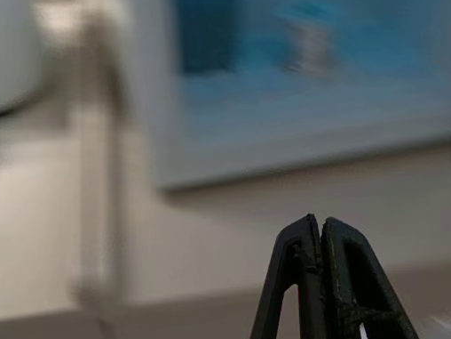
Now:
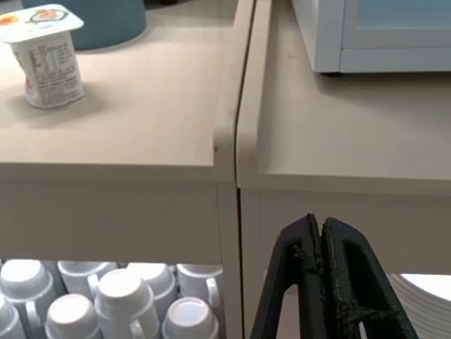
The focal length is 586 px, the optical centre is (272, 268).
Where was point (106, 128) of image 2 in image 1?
out of view
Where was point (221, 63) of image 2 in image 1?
[68, 183]
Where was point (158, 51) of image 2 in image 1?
[4, 179]
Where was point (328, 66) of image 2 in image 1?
[167, 180]
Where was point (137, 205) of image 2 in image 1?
out of view
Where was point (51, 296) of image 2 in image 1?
out of view
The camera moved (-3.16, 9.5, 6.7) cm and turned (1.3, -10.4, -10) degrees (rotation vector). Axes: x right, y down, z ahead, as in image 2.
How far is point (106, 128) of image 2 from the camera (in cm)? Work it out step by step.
Same point in image 1: out of view, so can't triangulate
Estimated depth ~ 45.6 cm
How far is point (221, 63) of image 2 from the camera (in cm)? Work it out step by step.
Same point in image 1: (68, 183)
Lens distortion: small
With the camera's turn undone = (68, 183) rotated by (-1.3, 10.4, 10) degrees = (197, 176)
Shift in y = 176 - 63 = 113 px
Pixels from centre = 176 - 268 = -92 px
Depth = (focal length * move down - pixels from centre * move ahead) / shift = (586 * 9.5 - (-92) * 6.7) / 113 = (5567 - (-616.4)) / 113 = 6183.4 / 113 = 54.7 cm
